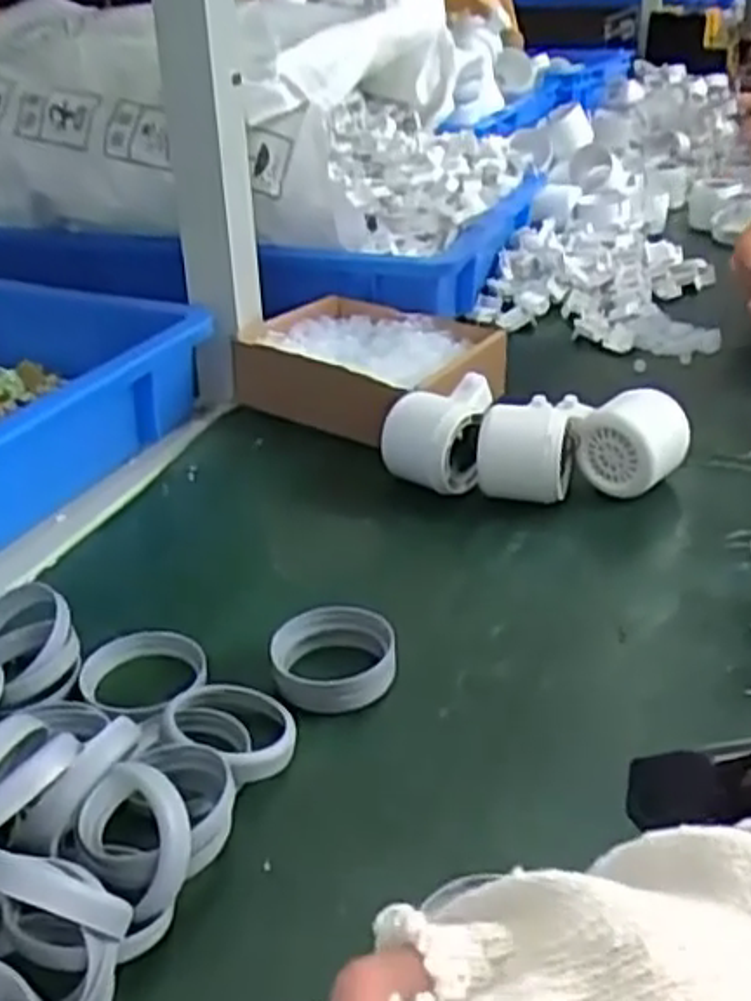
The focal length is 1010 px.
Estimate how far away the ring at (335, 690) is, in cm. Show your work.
Endpoints: (269, 659), (397, 659)
Real span ~ 6.1 cm
Span in pixels = 397 - 269 = 128 px
Depth = focal length * real span / span in pixels = 1010 * 6.1 / 128 = 48.1 cm
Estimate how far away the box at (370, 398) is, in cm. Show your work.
Endpoints: (236, 340), (500, 395)
Real span ~ 20.1 cm
Span in pixels = sqrt((500 - 236)**2 + (395 - 340)**2) = 270 px
Depth = focal length * real span / span in pixels = 1010 * 20.1 / 270 = 75.2 cm
